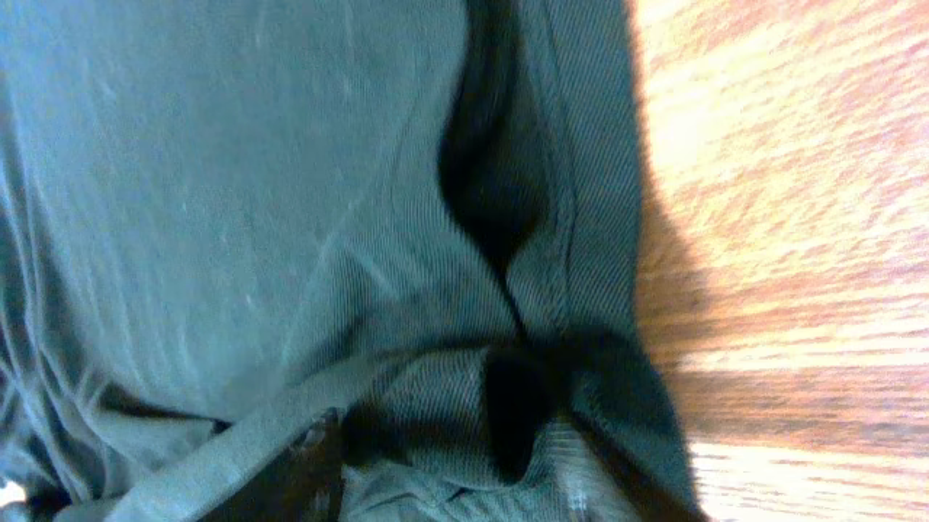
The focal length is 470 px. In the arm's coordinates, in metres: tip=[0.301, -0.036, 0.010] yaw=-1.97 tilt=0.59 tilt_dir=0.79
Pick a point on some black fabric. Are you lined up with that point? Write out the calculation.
Black fabric: pixel (321, 180)
Going straight down, the gripper lands at: (470, 422)
Gap right in the image ≈ -0.064 m
Gap up in the image ≈ 0.047 m
Image right, in the arm's axes = (cos(yaw), sin(yaw)) = (cos(-1.97), sin(-1.97)) = (-0.389, -0.921)
Image up, in the arm's axes = (-sin(yaw), cos(yaw)) = (0.921, -0.389)
Move = gap right × image right + gap up × image up = -0.064 × (-0.389, -0.921) + 0.047 × (0.921, -0.389) = (0.068, 0.041) m
Target = tip + move = (0.301, -0.036) + (0.068, 0.041) = (0.369, 0.005) m
Distance to move = √(0.068² + 0.041²) = 0.079 m
Lined up (within 0.02 m)? 0.079 ≥ 0.02, so no
